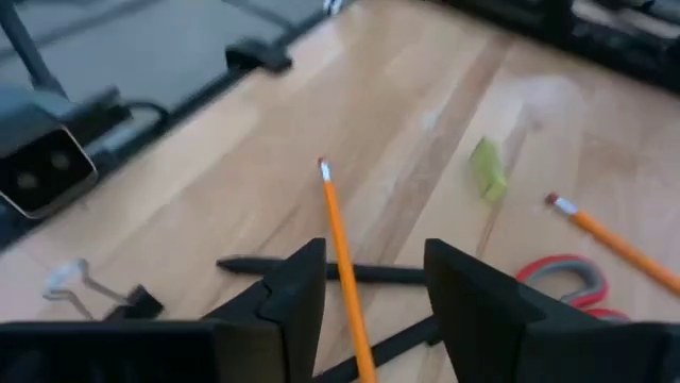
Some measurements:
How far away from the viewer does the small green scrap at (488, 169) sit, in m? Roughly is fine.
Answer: 0.25 m
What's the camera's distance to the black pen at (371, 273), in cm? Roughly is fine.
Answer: 20 cm
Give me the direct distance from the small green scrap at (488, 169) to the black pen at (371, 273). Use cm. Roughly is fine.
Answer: 12 cm
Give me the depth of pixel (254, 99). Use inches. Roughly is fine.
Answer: 11 in
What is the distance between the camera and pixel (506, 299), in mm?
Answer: 66 mm
